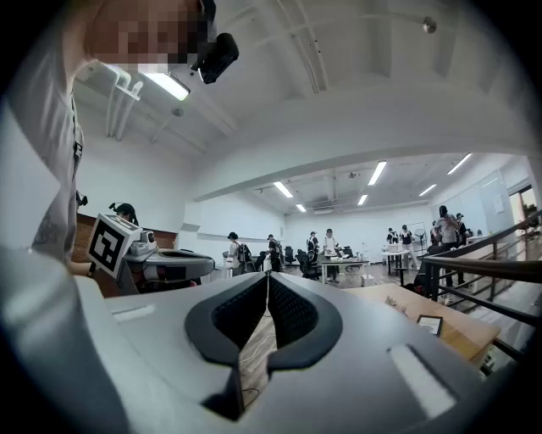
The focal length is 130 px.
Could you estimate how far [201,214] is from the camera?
2.727 m

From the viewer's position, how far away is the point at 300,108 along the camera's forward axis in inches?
64.37

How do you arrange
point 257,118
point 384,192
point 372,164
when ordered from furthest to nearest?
point 384,192 > point 372,164 > point 257,118

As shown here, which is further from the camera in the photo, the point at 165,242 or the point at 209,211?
the point at 209,211

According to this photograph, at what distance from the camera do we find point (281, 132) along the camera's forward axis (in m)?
1.710

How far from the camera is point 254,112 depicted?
6.705ft

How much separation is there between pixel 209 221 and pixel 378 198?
7323 millimetres

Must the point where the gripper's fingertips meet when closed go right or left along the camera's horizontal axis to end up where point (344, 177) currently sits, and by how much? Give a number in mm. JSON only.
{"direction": "right", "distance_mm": 2848}

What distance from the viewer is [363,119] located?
117.6cm

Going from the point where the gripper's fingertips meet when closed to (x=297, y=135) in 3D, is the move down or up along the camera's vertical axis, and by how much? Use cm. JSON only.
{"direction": "up", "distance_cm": 111.8}

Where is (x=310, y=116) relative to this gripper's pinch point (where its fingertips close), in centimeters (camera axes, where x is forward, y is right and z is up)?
(142.8, 58.5, 143.4)

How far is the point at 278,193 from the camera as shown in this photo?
5310 mm

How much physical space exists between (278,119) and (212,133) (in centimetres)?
143.4

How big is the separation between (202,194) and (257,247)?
3.372m

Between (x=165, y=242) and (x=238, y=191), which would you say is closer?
(x=165, y=242)

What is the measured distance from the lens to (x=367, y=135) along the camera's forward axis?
3.738 ft

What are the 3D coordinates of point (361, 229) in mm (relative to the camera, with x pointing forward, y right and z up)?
(5612, 4581, -821)

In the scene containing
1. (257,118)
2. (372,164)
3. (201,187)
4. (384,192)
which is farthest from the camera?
(384,192)

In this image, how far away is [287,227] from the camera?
23.170 feet

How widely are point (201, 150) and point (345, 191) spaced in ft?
19.258

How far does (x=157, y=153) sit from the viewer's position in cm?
203.4

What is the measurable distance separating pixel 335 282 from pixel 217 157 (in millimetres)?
4739

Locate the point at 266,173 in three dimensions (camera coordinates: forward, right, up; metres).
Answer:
(1.693, -0.049, 0.538)

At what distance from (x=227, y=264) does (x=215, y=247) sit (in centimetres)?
64.1

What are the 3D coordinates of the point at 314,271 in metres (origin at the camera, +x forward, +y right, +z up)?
(3.343, 1.268, -1.670)

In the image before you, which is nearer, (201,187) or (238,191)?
(201,187)

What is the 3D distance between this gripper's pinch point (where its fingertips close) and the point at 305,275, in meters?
3.998
